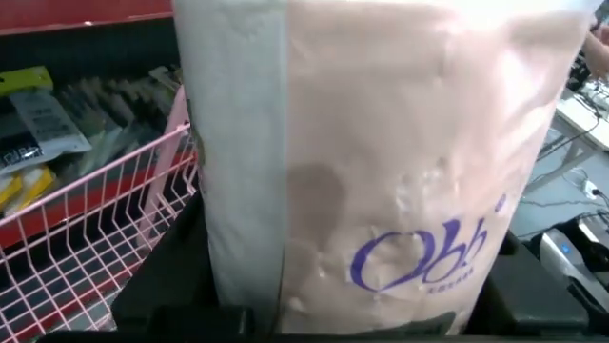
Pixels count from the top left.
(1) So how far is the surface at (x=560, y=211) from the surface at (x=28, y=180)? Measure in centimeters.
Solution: The distance is about 253.4 centimeters.
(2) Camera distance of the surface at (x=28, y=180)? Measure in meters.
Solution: The camera is 0.574 meters from the surface at (x=28, y=180).
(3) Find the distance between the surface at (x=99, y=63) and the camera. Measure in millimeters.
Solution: 763 millimeters.
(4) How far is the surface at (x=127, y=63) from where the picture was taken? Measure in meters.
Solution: Close to 0.813 meters.
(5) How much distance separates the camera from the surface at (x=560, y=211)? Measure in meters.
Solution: It's roughly 1.954 meters from the lens.
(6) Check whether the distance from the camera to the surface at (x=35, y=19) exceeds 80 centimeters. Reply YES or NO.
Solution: NO.
